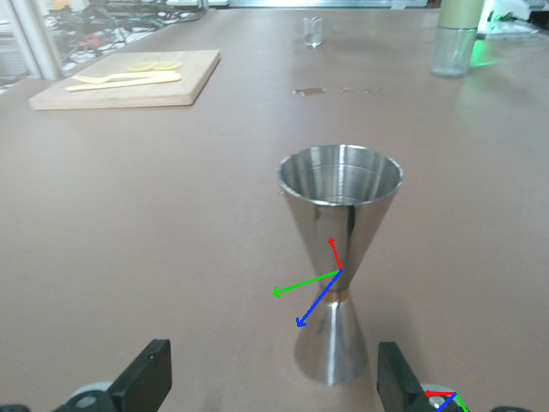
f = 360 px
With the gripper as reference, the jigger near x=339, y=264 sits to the right.
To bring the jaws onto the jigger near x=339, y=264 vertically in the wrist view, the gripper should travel 42 millimeters up.
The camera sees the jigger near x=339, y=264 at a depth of 147 millimeters.
